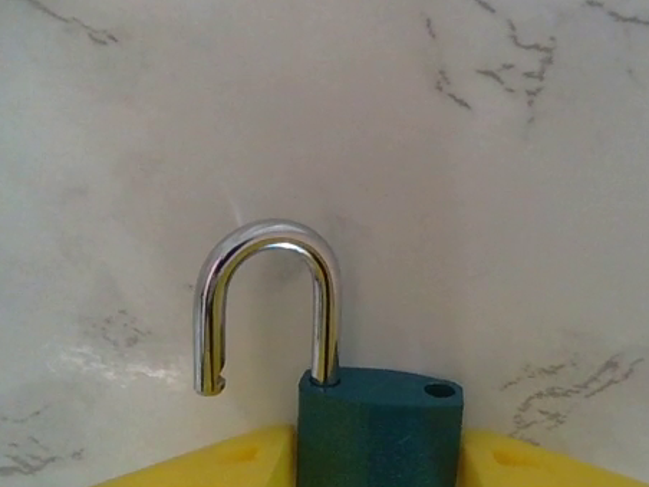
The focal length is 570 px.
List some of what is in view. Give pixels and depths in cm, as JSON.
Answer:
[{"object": "green padlock", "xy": [376, 456], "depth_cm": 8.1}]

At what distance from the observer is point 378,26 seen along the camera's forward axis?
0.079 m

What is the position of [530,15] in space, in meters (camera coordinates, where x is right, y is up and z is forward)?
(0.029, 0.032, 0.077)

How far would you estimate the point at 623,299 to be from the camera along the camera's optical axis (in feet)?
0.277

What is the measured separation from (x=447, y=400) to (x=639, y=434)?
0.036 m

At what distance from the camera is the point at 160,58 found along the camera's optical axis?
8.3 centimetres

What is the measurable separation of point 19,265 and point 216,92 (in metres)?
0.041

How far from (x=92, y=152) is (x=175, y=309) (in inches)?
1.05

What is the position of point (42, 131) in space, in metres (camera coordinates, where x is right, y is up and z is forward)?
(-0.041, 0.017, 0.086)

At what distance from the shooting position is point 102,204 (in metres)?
0.088

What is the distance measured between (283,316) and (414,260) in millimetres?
22

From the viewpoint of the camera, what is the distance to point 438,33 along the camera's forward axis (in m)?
0.079

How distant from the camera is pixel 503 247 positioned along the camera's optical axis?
3.32 inches

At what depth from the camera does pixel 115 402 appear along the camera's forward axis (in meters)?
0.095

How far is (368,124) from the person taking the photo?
82 millimetres
